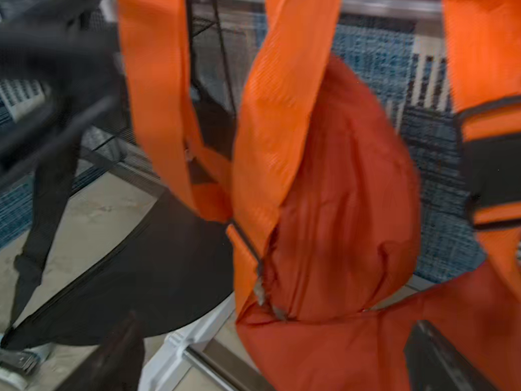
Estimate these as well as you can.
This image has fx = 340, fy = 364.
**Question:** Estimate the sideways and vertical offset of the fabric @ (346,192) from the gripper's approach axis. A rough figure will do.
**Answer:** right by 0.05 m / down by 0.04 m

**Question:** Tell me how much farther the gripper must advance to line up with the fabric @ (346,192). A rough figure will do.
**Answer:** 0.13 m

